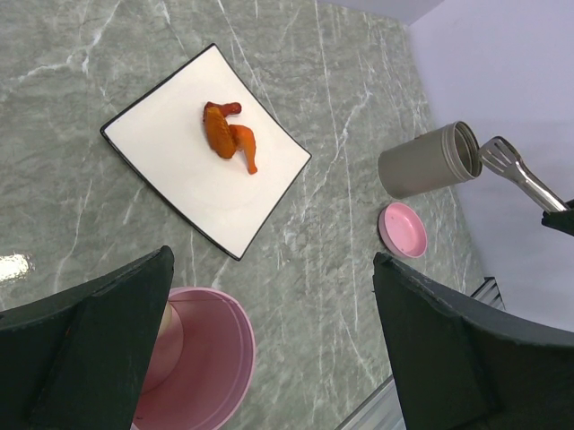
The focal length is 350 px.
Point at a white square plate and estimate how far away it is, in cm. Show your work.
Location: (158, 134)
Endpoints: (156, 87), (270, 211)
Span in pixels = sqrt((270 - 156)**2 + (211 - 87)**2) = 168 px
Real span ~ 21.3 cm
Distance from the camera = focal length * real span / span in pixels = 350 * 21.3 / 168 = 44.4 cm
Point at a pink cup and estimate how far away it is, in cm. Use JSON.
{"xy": [204, 390], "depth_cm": 30.4}
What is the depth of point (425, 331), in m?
0.094
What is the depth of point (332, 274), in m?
0.564
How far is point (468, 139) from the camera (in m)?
0.640
